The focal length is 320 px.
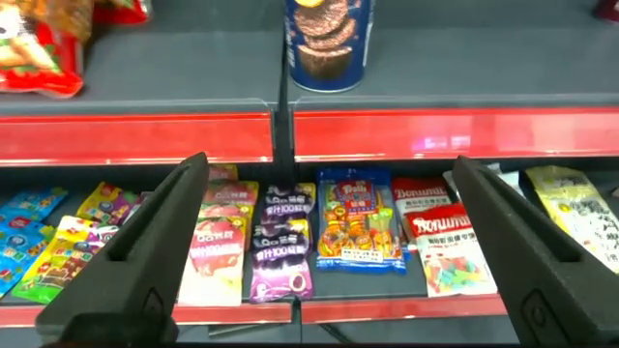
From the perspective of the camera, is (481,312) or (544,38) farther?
(481,312)

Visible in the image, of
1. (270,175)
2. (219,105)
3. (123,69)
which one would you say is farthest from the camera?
(270,175)

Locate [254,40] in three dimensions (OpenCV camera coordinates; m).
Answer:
(-0.053, -0.145, 0.325)

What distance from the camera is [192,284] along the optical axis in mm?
564

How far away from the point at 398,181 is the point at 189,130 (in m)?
0.57

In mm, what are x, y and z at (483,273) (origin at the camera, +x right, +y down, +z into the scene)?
(320, 166, 573)

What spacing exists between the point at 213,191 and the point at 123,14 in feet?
1.30

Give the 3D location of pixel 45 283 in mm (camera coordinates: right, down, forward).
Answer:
(-468, 184, 576)

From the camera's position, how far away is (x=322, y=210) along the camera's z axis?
635mm

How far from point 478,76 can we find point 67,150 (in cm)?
34.9

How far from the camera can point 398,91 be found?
0.26 m

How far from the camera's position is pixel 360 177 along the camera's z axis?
68.7cm

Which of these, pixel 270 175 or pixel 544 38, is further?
pixel 270 175

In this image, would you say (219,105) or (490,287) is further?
(490,287)

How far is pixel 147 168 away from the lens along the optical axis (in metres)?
0.71

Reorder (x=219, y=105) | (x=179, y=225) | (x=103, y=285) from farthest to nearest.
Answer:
(x=219, y=105) > (x=179, y=225) > (x=103, y=285)

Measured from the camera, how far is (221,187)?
2.301 ft

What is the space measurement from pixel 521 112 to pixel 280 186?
1.701 feet

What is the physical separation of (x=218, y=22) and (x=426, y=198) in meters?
0.52

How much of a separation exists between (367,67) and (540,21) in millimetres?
235

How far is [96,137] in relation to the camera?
254 mm

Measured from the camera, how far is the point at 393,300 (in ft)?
1.83

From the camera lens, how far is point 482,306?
0.57 m
